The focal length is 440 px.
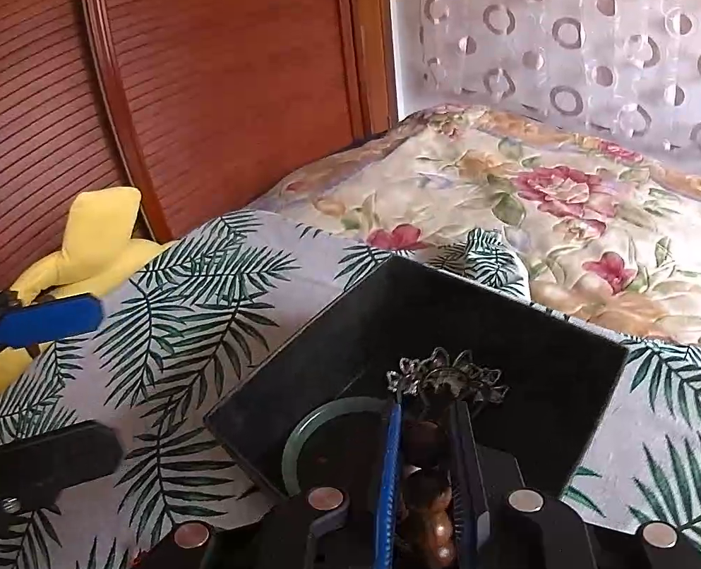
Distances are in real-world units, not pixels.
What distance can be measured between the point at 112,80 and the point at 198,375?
72.5 centimetres

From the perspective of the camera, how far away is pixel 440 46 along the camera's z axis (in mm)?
1899

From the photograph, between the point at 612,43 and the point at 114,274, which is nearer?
the point at 114,274

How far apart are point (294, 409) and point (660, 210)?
984mm

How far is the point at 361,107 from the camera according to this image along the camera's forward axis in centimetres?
128.6

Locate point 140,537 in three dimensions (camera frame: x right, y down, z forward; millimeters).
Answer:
(-117, 128, 181)

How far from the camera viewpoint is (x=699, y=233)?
72.2 centimetres

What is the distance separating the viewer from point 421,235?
829 mm

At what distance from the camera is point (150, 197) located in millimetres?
855

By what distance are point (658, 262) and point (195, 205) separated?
3.254ft

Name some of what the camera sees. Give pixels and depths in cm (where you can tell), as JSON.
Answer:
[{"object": "wooden wardrobe", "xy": [73, 45]}, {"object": "brown bead bracelet", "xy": [426, 496]}, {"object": "dark filigree ornament", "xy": [447, 376], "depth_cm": 21.7}, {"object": "pale green bangle", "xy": [320, 432]}, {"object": "yellow plush toy", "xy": [87, 249], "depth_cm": 54.6}]

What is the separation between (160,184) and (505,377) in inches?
34.27

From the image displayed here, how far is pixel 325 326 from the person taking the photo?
0.205 metres

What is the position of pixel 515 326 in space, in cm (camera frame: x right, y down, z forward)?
(7.5, 1.9, 18.7)

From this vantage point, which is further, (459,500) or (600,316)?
(600,316)

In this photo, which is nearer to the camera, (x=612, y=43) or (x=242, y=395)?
(x=242, y=395)

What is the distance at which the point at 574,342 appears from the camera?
0.545ft

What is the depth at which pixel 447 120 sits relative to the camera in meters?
1.208
